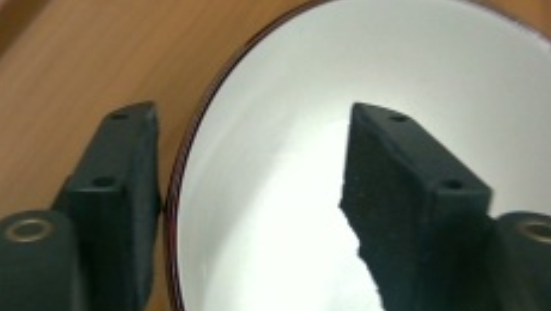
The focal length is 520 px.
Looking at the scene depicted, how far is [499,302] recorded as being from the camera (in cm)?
7.3

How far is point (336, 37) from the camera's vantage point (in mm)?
128

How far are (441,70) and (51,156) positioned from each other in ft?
0.37

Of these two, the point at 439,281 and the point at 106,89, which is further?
the point at 106,89

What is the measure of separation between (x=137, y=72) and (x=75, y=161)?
0.117 ft

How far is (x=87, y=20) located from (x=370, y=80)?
95 millimetres

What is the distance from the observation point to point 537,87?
137 mm

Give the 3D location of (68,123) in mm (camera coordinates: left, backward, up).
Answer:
(65, -157, 10)

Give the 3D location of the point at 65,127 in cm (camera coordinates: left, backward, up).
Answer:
(6.6, -15.7, 0.9)

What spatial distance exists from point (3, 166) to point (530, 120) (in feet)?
0.48

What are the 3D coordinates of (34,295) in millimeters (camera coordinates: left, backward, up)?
(29, -60, -17)

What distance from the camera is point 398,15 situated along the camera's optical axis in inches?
5.08

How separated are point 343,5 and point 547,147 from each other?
6.6 centimetres

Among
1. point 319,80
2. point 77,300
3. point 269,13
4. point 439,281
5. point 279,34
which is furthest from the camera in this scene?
point 269,13

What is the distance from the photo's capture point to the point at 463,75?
14.0 centimetres

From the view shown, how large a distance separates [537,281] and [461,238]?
17mm

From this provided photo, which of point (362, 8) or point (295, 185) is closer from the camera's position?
point (362, 8)

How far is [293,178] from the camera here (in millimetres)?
161

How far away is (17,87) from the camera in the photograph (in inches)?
6.11

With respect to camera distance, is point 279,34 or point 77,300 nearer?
point 77,300

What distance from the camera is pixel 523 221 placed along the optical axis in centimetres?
8.1

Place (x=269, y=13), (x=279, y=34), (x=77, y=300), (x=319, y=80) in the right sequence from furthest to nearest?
(x=269, y=13), (x=319, y=80), (x=279, y=34), (x=77, y=300)

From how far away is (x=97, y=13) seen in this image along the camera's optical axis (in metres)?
0.17
